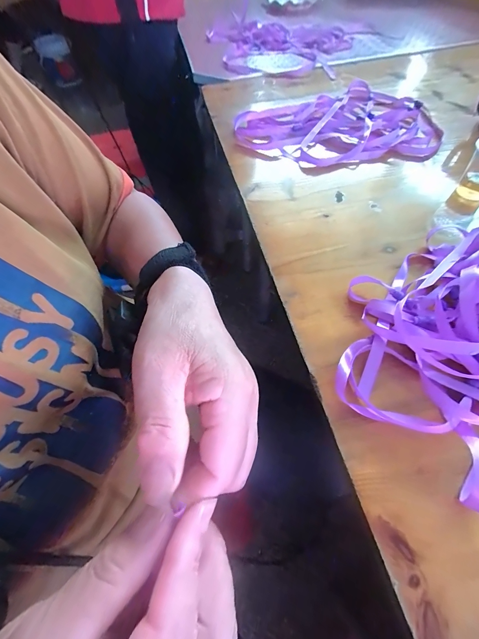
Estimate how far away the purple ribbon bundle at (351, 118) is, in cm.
44.3
